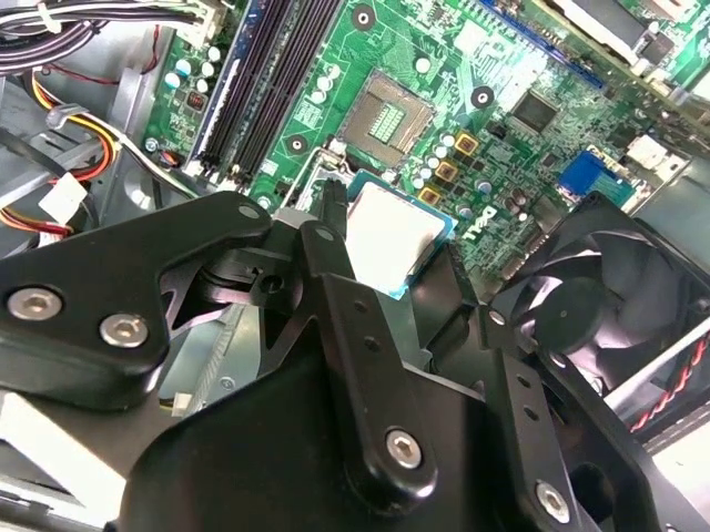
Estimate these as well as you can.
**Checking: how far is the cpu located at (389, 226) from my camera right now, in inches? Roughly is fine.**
6 in

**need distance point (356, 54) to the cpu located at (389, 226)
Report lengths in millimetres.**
127 mm

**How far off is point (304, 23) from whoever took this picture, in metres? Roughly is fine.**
0.22 m

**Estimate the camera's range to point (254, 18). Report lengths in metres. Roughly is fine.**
0.20 m

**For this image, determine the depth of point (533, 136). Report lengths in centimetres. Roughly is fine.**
25 cm

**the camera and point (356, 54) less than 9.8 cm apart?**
no

